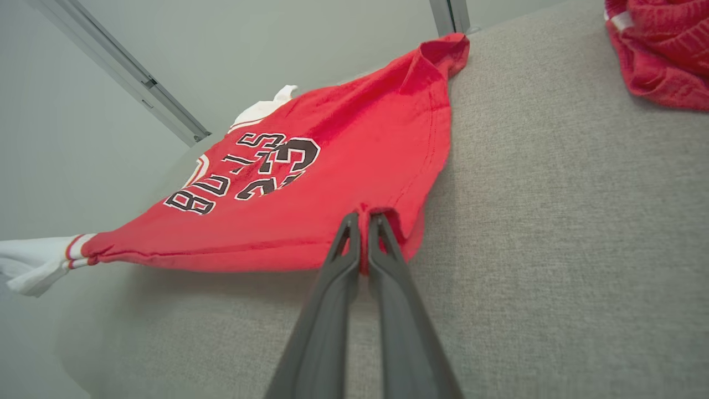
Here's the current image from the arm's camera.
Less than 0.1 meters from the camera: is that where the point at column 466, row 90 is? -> No
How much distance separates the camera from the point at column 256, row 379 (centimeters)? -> 18.8
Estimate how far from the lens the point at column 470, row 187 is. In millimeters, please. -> 187
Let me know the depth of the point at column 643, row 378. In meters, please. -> 0.102
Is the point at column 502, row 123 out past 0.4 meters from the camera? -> No
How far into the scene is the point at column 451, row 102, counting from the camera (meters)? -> 0.255
